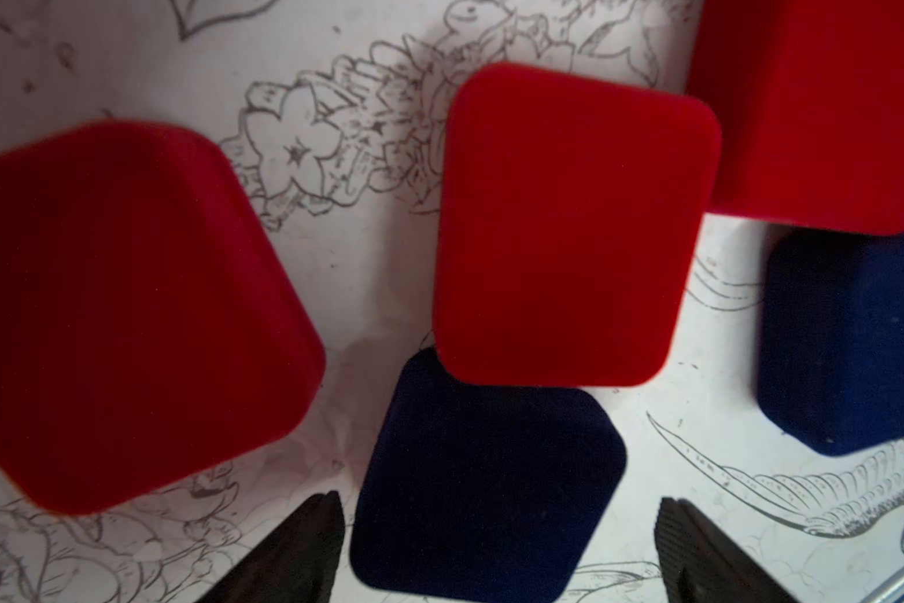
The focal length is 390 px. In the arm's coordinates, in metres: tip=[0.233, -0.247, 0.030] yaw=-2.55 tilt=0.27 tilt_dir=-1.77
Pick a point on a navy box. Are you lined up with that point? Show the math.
Navy box: at (487, 480)
Where the gripper would land: (503, 518)
Offset right in the picture ≈ -0.004 m
Offset up in the picture ≈ 0.014 m
Picture right, in the arm's axes = (cos(yaw), sin(yaw)) = (cos(-2.55), sin(-2.55)) = (-0.830, -0.558)
Picture up, in the arm's axes = (-sin(yaw), cos(yaw)) = (0.558, -0.830)
Move = offset right × picture right + offset up × picture up = -0.004 × (-0.830, -0.558) + 0.014 × (0.558, -0.830) = (0.011, -0.009) m
Target = tip + move = (0.233, -0.247) + (0.011, -0.009) = (0.244, -0.256) m
Length of the move = √(0.011² + (-0.009)²) = 0.014 m
Lined up (within 0.02 m)? 0.014 < 0.02, so yes
